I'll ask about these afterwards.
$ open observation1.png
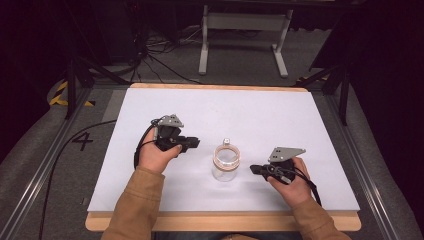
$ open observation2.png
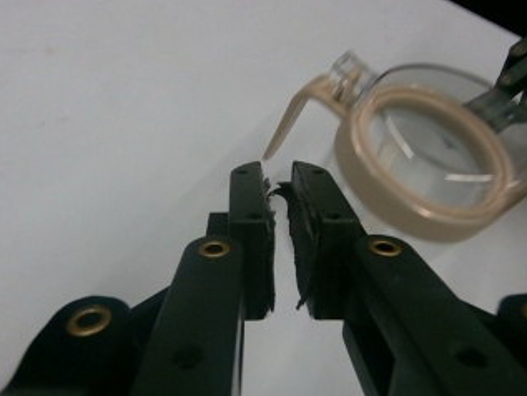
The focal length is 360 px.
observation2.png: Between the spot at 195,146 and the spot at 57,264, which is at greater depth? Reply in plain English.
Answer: Of the spot at 195,146 and the spot at 57,264, the one sitting further away is the spot at 195,146.
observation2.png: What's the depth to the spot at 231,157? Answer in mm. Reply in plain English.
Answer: The camera is separated from the spot at 231,157 by 256 mm.
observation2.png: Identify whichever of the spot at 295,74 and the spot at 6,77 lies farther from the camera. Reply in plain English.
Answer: Ranking the spot at 295,74 and the spot at 6,77 by depth, the farther comes out as the spot at 295,74.
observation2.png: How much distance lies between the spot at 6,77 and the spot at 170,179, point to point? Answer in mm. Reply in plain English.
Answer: The Euclidean distance from the spot at 6,77 to the spot at 170,179 measures 140 mm.
